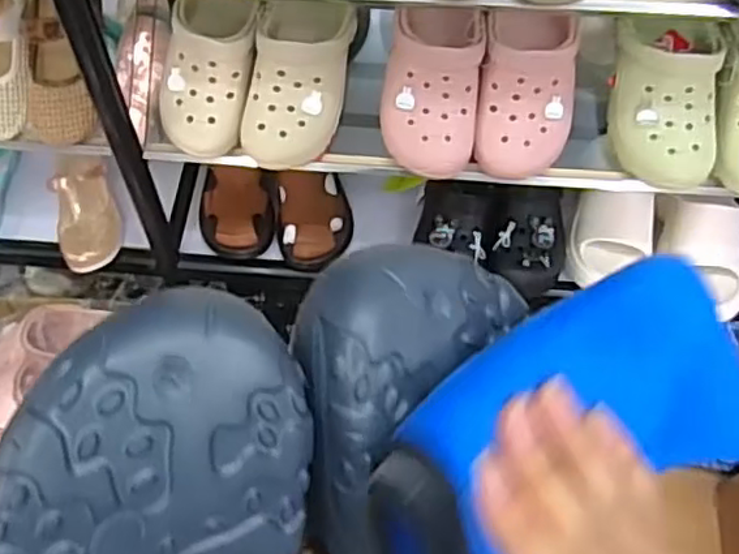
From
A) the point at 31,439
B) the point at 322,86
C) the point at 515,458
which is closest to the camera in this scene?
the point at 31,439

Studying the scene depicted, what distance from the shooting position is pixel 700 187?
87.1 cm

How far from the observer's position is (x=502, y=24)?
816 mm

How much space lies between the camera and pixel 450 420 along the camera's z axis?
0.251m

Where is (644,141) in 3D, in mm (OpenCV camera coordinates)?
(297, -153, 838)

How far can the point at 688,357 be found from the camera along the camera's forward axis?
295 mm

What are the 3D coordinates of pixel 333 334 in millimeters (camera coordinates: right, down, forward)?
(-13, 18, 256)

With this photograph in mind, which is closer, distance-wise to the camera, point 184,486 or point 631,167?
point 184,486

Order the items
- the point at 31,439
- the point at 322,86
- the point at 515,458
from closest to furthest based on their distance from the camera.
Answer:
1. the point at 31,439
2. the point at 515,458
3. the point at 322,86

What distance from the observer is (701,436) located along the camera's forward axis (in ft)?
0.994

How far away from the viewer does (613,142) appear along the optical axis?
0.864 meters

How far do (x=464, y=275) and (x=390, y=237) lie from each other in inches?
34.28

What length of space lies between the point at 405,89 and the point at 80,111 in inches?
15.06

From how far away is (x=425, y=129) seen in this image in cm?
83.0

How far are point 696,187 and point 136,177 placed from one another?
25.55 inches

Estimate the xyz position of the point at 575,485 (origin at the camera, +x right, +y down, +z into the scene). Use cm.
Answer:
(6.7, 6.7, 26.7)

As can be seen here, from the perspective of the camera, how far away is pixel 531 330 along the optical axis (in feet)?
0.884

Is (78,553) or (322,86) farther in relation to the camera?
(322,86)

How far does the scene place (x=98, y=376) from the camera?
225 millimetres

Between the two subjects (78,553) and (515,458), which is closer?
(78,553)

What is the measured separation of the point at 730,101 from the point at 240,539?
2.489ft

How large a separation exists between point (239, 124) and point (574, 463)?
664mm

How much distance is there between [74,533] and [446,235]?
826mm
